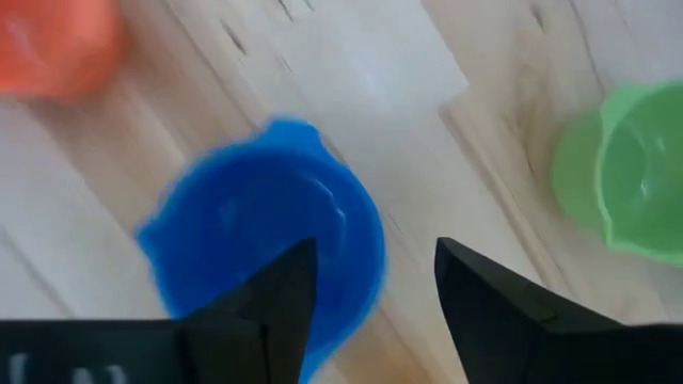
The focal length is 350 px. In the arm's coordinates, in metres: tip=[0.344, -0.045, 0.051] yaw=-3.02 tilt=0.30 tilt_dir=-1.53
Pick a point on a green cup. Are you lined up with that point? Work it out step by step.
Green cup: pixel (617, 159)
Going straight down, the gripper lands at: (375, 245)
Offset right in the picture ~ 0.123 m
Offset up in the picture ~ 0.033 m
Picture right, in the arm's axes = (cos(yaw), sin(yaw)) = (cos(-3.02), sin(-3.02)) = (-0.993, -0.121)
Picture up, in the arm's axes = (-sin(yaw), cos(yaw)) = (0.121, -0.993)
Move = offset right * picture right + offset up * picture up = 0.123 * (-0.993, -0.121) + 0.033 * (0.121, -0.993) = (-0.118, -0.048) m
Target = tip + move = (0.344, -0.045) + (-0.118, -0.048) = (0.226, -0.093) m
Length of the move = sqrt((-0.118)**2 + (-0.048)**2) = 0.127 m
Lined up (within 0.02 m)? 0.127 >= 0.02, so no
